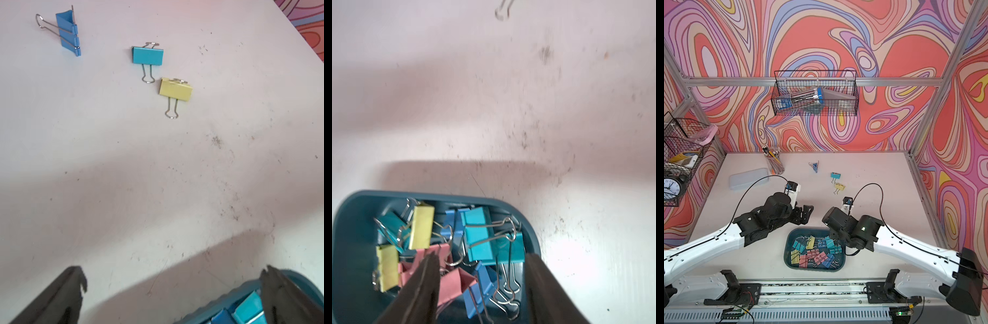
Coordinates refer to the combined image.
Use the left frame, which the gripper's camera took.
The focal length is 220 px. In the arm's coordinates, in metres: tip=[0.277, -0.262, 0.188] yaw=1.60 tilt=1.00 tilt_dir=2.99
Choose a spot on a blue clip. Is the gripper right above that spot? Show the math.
Blue clip: pixel (67, 30)
Spot straight below the gripper: (128, 284)
Offset right in the picture: about -0.119 m
Offset up in the picture: about 0.307 m
Picture right, in the arm's axes = (cos(yaw), sin(yaw)) = (cos(1.60), sin(1.60)) = (-0.029, 1.000)
Picture up, in the arm's axes = (-sin(yaw), cos(yaw)) = (-1.000, -0.029)
Move = offset right * picture right + offset up * picture up = -0.119 * (-0.029, 1.000) + 0.307 * (-1.000, -0.029) = (-0.304, -0.128) m
Goal = tip + move = (0.277, -0.262) + (-0.304, -0.128) = (-0.027, -0.390) m
Length of the move = sqrt((-0.304)^2 + (-0.128)^2) = 0.330 m
Lined up (within 0.02 m)? 0.330 >= 0.02, so no
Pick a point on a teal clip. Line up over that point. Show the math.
Teal clip: pixel (147, 55)
Spot straight below the gripper: (128, 284)
Offset right in the picture: about 0.003 m
Offset up in the picture: about 0.316 m
Picture right, in the arm's axes = (cos(yaw), sin(yaw)) = (cos(1.60), sin(1.60)) = (-0.029, 1.000)
Picture up, in the arm's axes = (-sin(yaw), cos(yaw)) = (-1.000, -0.029)
Move = offset right * picture right + offset up * picture up = 0.003 * (-0.029, 1.000) + 0.316 * (-1.000, -0.029) = (-0.316, -0.006) m
Goal = tip + move = (0.277, -0.262) + (-0.316, -0.006) = (-0.039, -0.268) m
Length of the move = sqrt((-0.316)^2 + (-0.006)^2) = 0.316 m
Already lined up (within 0.02 m)? 0.316 >= 0.02, so no
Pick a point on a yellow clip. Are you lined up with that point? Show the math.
Yellow clip: pixel (175, 89)
Spot straight below the gripper: (128, 284)
Offset right in the picture: about 0.051 m
Offset up in the picture: about 0.256 m
Picture right, in the arm's axes = (cos(yaw), sin(yaw)) = (cos(1.60), sin(1.60)) = (-0.029, 1.000)
Picture up, in the arm's axes = (-sin(yaw), cos(yaw)) = (-1.000, -0.029)
Move = offset right * picture right + offset up * picture up = 0.051 * (-0.029, 1.000) + 0.256 * (-1.000, -0.029) = (-0.257, 0.044) m
Goal = tip + move = (0.277, -0.262) + (-0.257, 0.044) = (0.020, -0.218) m
Length of the move = sqrt((-0.257)^2 + 0.044^2) = 0.261 m
Lined up (within 0.02 m)? 0.261 >= 0.02, so no
